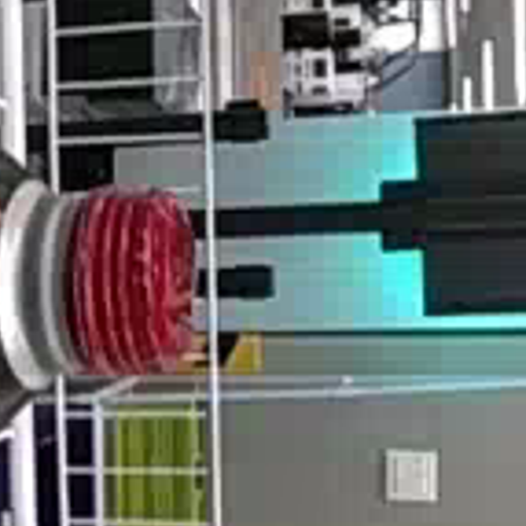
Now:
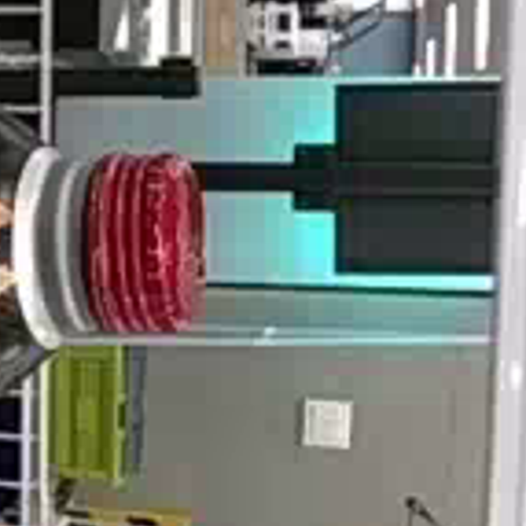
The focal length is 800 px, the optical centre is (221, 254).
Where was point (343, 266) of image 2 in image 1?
[433, 308]
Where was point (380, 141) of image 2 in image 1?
[465, 175]
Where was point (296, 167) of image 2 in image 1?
[382, 206]
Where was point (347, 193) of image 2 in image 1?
[435, 230]
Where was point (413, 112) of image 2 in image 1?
[501, 140]
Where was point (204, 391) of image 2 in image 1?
[279, 446]
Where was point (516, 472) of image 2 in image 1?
out of view
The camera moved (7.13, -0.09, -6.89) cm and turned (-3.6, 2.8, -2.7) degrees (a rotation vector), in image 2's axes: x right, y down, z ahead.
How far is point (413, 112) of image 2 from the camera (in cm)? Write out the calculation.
Same point in image 1: (501, 140)
Lens distortion: small
Without the rotation = (501, 140) rotated by (3.6, -2.8, 2.7) degrees = (467, 103)
Disparity in x = 467 - 413 = 54 px
Pixels from centre = 467 - 221 = 246 px
Depth = (focal length * move right - pixels from centre * move ahead) / disparity = (800 * 7.13 - 246 * (-6.89)) / 54 = (5704 - (-1694.94)) / 54 = 7398.94 / 54 = 137.0 cm
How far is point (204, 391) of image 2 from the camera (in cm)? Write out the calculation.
Same point in image 1: (279, 446)
Lens distortion: small
Without the rotation = (279, 446) rotated by (3.6, -2.8, 2.7) degrees = (232, 395)
Disparity in x = 232 - 204 = 28 px
Pixels from centre = 232 - 221 = 11 px
Depth = (focal length * move right - pixels from centre * move ahead) / disparity = (800 * 7.13 - 11 * (-6.89)) / 28 = (5704 - (-75.79)) / 28 = 5779.79 / 28 = 206.4 cm
